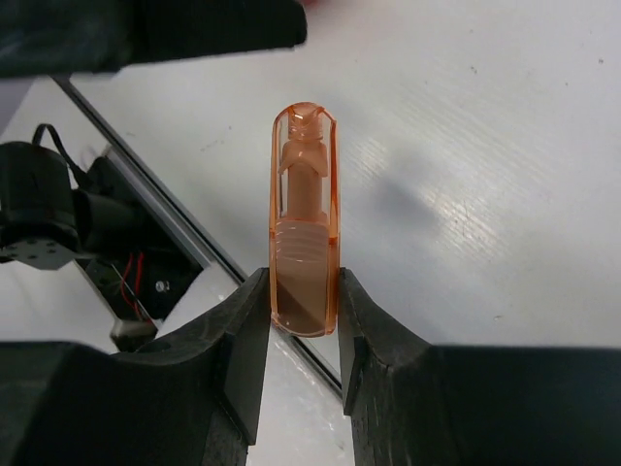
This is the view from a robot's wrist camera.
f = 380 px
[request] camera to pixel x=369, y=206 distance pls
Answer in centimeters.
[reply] About 29.5 cm.
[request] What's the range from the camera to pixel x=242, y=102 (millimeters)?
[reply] About 363 mm.
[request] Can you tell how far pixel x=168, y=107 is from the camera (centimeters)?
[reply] About 40.4 cm.
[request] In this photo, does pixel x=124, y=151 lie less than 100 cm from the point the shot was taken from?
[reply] Yes.
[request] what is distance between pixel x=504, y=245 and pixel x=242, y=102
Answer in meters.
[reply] About 0.261 m.
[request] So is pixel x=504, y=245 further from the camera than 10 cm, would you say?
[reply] Yes.
